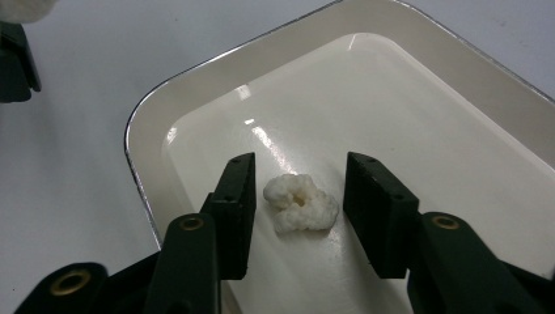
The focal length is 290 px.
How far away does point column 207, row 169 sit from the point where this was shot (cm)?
Close to 12.4 cm.
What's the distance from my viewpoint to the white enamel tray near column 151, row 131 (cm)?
That's 12.8 cm.
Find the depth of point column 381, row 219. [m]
0.071 m.
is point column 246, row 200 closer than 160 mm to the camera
Yes
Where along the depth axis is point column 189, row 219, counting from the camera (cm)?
About 6.7 cm.
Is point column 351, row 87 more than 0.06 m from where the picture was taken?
Yes
